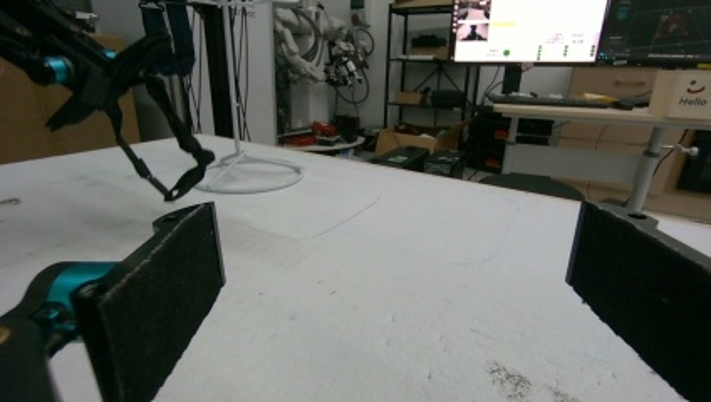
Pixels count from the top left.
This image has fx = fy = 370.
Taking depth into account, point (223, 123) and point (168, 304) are 1.52 m apart.
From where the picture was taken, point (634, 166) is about 1.63 m away.
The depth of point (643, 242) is 0.06 m.
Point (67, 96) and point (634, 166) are 2.51 m apart.
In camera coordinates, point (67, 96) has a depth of 1.55 m.
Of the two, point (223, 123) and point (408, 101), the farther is point (408, 101).
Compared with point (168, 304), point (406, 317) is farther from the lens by 0.14 m.
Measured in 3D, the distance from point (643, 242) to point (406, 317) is 0.16 m.
